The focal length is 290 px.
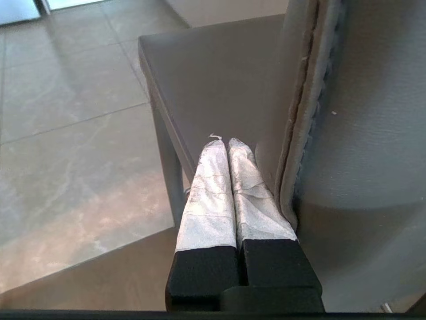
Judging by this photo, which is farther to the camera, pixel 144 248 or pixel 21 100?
pixel 21 100

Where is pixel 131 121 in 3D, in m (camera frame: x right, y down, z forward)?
(-0.335, -0.159, 1.175)

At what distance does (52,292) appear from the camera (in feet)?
2.349

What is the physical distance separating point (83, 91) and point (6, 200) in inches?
23.74

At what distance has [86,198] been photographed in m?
0.914

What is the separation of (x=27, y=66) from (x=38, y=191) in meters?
0.847

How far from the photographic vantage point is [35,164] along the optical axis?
3.281 ft

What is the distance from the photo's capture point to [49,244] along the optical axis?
0.803 metres

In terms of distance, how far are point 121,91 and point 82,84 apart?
205 millimetres

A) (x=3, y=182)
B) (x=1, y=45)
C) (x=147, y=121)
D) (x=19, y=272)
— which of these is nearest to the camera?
(x=19, y=272)

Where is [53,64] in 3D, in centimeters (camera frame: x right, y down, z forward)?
(-82.5, -49.6, 144.8)

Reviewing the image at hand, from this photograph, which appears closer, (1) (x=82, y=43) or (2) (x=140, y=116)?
(2) (x=140, y=116)

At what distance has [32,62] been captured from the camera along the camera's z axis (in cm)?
144.7

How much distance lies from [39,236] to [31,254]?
0.187ft

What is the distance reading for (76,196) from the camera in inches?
36.16

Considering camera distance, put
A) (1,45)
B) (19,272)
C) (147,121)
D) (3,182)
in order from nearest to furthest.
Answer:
1. (19,272)
2. (3,182)
3. (147,121)
4. (1,45)

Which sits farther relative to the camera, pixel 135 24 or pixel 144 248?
pixel 135 24

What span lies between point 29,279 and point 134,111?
726 mm

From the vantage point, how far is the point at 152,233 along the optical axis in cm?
84.1

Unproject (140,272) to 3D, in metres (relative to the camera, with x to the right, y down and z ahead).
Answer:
(-0.197, 0.304, 0.762)

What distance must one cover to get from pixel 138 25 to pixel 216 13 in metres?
0.825

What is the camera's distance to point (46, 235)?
819 millimetres

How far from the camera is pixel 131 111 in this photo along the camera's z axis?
1.214 metres
